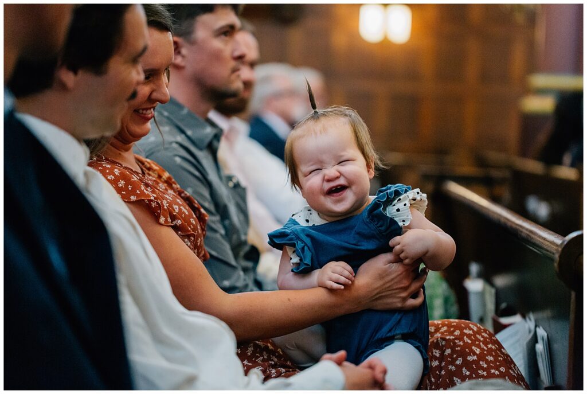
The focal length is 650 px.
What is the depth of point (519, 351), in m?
1.84
